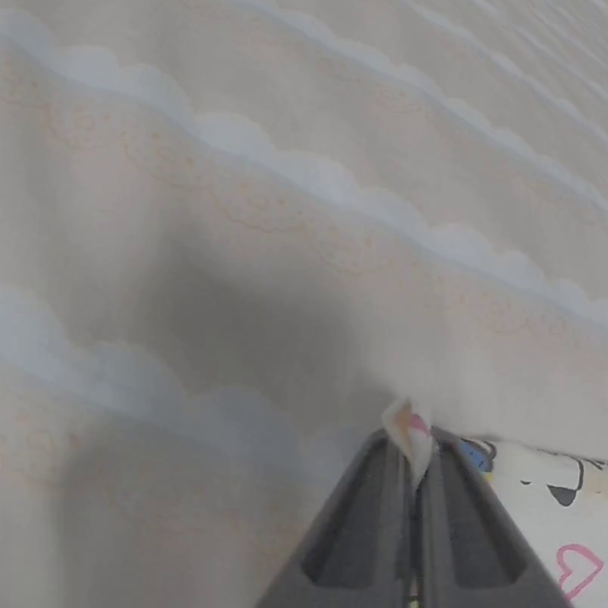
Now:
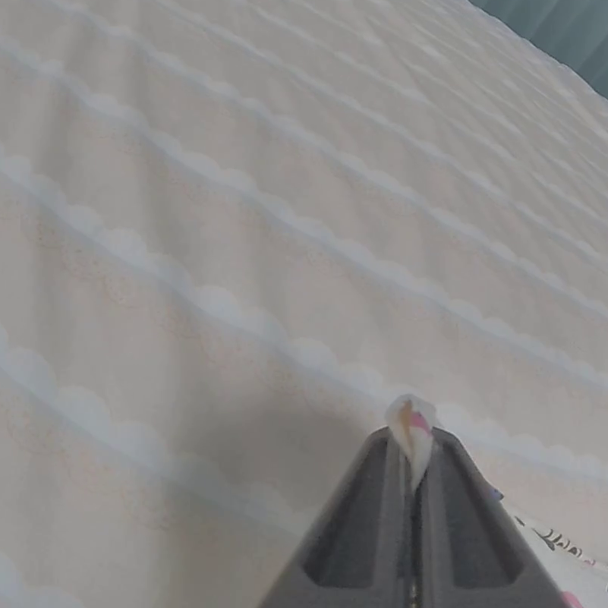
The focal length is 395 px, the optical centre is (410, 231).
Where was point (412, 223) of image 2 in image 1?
[391, 14]
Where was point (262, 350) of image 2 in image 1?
[153, 128]
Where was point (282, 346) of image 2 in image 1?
[188, 125]
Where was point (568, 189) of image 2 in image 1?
[571, 33]
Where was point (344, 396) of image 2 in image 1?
[290, 201]
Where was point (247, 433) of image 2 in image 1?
[112, 253]
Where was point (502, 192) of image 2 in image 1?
[500, 13]
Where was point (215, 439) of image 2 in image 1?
[55, 264]
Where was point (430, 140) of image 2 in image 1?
out of view
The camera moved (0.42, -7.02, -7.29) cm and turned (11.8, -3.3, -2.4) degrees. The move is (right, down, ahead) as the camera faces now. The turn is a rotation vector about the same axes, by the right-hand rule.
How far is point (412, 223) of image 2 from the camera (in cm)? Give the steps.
Same point in image 1: (391, 14)
Lens distortion: too large to triangulate
Depth by eye ≈ 29.4 cm
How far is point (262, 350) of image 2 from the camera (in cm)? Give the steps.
Same point in image 1: (153, 128)
Lens distortion: too large to triangulate
Depth by eye ≈ 18.4 cm
